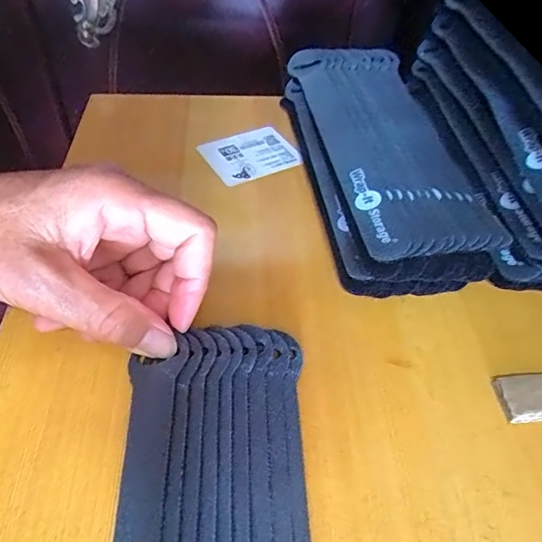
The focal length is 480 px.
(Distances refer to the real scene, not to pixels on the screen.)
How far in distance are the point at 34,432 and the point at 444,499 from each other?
0.158m

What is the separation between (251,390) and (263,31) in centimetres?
39.2

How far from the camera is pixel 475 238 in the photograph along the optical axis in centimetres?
21.6

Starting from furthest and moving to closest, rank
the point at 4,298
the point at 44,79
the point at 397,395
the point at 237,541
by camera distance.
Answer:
the point at 44,79 > the point at 397,395 > the point at 4,298 > the point at 237,541

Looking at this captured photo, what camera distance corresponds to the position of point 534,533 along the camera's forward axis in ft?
0.554

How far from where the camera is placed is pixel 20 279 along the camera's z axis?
6.86 inches

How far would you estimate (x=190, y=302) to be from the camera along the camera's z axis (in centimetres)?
20.3

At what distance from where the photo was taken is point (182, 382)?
19.3 centimetres

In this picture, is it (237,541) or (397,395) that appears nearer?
(237,541)

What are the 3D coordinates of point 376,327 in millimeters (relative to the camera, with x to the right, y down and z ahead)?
(50, 27, 226)

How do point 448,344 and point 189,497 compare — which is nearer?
point 189,497

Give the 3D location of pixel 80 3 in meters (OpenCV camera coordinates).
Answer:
(-0.169, -0.238, 0.424)

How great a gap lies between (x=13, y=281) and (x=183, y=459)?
90mm

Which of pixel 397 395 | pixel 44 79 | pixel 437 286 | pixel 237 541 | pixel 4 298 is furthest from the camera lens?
pixel 44 79

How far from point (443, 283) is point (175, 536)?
161 millimetres

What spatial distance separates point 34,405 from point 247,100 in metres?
0.275

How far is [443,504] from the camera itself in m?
0.174

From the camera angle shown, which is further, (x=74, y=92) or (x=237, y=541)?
(x=74, y=92)

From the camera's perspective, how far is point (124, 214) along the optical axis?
0.188 meters

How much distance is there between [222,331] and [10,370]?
9.1cm

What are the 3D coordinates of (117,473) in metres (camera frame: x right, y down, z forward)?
(-0.056, 0.074, 0.175)

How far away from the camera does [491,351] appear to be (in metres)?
0.219

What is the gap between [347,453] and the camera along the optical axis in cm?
18.6
